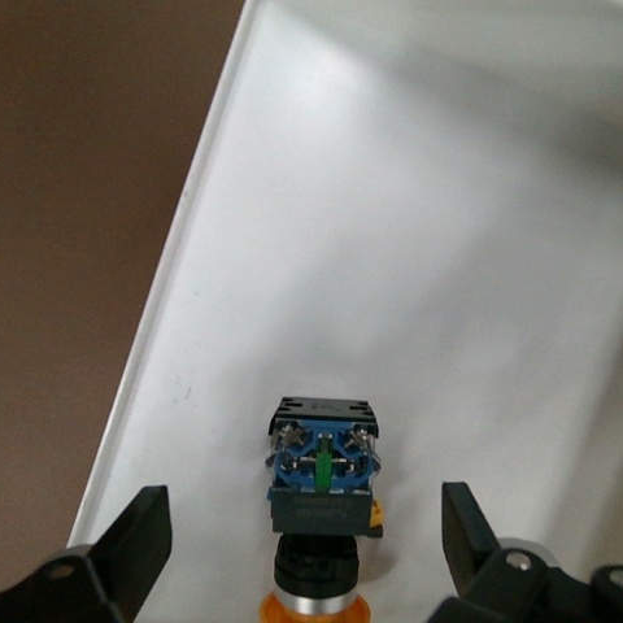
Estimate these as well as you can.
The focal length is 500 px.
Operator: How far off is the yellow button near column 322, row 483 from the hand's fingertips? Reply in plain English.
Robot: Straight-line range from the fingertips to the yellow button near column 322, row 483: 0.052 meters.
